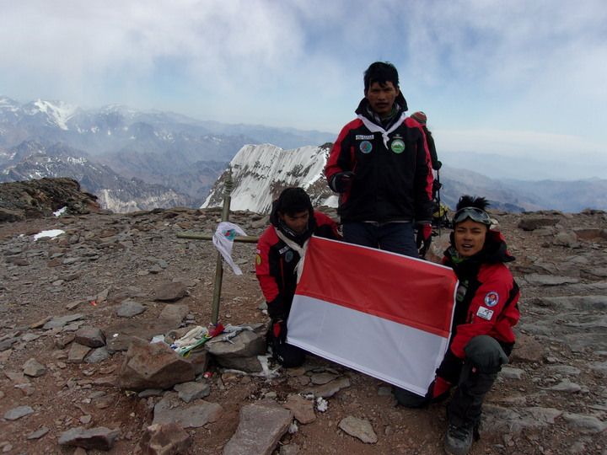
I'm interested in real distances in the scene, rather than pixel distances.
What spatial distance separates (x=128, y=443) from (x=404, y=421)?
9.39 feet

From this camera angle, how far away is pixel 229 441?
3494 mm

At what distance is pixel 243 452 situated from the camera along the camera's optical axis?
11.1 ft

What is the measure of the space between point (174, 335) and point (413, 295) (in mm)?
3630

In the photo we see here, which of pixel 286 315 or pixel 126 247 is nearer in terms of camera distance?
pixel 286 315

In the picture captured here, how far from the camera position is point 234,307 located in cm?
659

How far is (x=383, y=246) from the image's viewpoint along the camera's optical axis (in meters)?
4.67

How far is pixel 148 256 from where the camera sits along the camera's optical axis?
9.39 meters

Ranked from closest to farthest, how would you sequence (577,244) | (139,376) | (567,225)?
1. (139,376)
2. (577,244)
3. (567,225)

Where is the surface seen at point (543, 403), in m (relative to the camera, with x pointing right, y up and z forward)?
(2.48, -1.82, 3.74)

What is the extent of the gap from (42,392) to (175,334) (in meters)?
1.71

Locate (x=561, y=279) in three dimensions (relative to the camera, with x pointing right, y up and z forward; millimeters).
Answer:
(4967, -1000, 6980)

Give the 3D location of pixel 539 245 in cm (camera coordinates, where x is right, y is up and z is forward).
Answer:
(605, -46, 927)

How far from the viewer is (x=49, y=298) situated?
283 inches

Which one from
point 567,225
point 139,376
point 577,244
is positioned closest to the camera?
point 139,376

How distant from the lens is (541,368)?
434cm

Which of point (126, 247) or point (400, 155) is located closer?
point (400, 155)

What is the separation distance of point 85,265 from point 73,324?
3.34m

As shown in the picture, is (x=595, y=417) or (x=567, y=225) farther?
(x=567, y=225)

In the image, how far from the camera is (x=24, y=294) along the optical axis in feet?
24.1

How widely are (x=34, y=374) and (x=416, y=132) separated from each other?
5816 millimetres

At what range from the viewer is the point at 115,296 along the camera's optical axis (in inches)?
279

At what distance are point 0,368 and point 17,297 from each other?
9.43 ft
